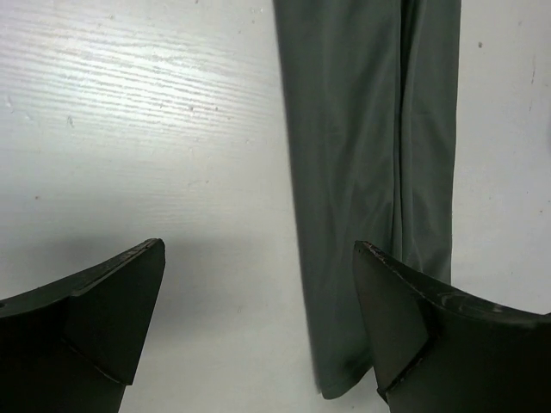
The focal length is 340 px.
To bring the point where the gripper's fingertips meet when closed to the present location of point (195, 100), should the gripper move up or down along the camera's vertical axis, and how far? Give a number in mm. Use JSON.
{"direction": "up", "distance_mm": 96}

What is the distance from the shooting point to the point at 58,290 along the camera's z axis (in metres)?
0.088

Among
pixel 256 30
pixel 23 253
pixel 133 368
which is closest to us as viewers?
pixel 133 368

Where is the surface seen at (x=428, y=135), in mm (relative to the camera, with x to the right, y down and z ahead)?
(164, -76, 345)

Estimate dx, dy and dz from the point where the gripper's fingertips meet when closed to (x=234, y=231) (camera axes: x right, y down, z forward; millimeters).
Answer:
(-23, 1, 127)

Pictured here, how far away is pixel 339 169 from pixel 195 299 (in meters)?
0.166

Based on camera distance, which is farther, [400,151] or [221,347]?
[400,151]

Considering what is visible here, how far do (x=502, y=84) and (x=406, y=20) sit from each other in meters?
0.174

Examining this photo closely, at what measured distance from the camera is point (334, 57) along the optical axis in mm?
285

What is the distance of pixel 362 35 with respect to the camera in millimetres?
291

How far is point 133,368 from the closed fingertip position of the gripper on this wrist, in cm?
6.6

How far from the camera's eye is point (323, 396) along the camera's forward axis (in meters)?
0.346

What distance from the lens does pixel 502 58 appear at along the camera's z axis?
0.383m

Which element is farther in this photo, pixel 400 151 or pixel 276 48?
pixel 400 151

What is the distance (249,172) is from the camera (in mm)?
272

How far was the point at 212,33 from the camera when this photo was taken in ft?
0.788

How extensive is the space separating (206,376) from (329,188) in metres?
0.194

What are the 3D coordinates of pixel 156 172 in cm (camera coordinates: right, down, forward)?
(-8.1, -2.7, 24.1)

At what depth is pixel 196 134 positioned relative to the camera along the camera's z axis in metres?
0.249

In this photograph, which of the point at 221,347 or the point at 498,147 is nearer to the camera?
the point at 221,347

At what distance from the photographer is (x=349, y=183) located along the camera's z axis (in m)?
0.308

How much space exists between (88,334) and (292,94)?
0.234 m

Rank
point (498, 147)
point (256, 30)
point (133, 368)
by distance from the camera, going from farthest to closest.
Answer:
point (498, 147), point (256, 30), point (133, 368)

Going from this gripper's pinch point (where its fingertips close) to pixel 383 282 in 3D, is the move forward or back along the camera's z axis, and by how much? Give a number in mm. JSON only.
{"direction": "back", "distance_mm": 41}

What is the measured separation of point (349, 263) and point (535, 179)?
0.322 m

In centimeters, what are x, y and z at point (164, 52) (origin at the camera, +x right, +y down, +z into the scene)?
(-7.1, -10.7, 22.9)

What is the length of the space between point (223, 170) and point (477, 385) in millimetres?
223
